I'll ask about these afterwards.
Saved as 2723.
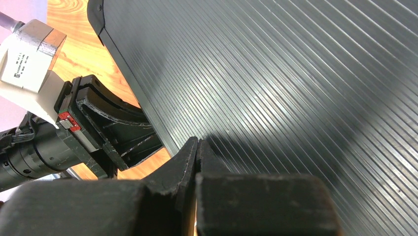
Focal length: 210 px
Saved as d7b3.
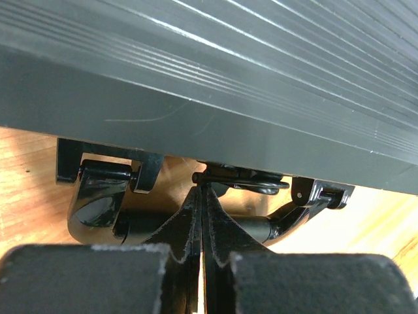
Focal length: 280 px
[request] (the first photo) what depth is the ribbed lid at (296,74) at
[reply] I'd estimate 11.2 cm.
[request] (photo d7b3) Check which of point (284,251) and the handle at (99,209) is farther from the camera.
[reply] Farther: point (284,251)
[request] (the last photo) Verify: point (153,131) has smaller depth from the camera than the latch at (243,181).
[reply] yes
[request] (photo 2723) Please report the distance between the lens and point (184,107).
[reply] 15.9 cm.
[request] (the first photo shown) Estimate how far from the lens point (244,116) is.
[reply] Around 13.1 cm.
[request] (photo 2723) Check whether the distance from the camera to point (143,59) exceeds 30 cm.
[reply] no
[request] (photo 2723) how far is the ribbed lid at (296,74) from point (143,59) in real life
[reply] My estimate is 12.5 cm.
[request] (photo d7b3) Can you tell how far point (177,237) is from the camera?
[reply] 8.3 cm from the camera.
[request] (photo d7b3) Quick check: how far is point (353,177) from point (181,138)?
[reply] Around 6.4 cm, point to point.
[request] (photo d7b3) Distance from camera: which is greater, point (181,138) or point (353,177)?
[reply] Looks like point (353,177).
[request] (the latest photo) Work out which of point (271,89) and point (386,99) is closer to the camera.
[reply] Point (271,89), by the look of it.
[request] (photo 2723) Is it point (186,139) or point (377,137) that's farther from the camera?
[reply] point (186,139)
